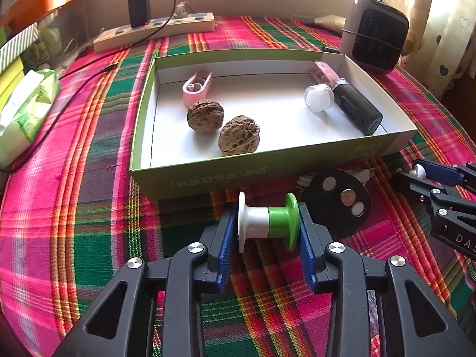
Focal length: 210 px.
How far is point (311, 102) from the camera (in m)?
0.20
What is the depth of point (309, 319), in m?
0.09
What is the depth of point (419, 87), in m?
0.35
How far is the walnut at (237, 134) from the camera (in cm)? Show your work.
True size ≈ 2.8 cm
Opposite edges: (219, 137), (259, 132)
Apparent size = √((259 - 219)² + (137 - 132)²) = 40 px
Depth = focal length · true size / apparent size = 210 · 2.8 / 40 = 14.7 cm
